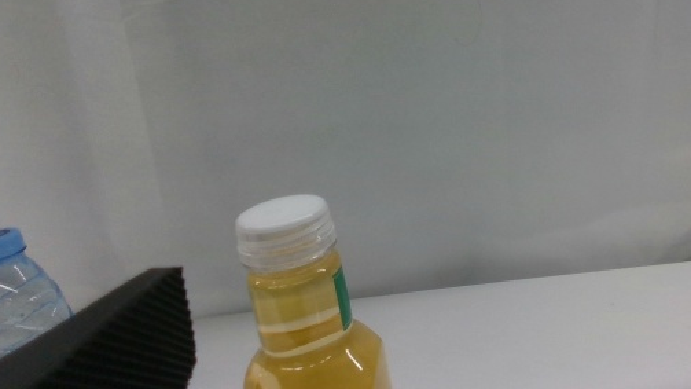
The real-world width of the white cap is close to 3.7 centimeters.
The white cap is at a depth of 23.9 centimeters.
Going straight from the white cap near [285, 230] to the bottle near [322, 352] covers 5.3 centimeters.
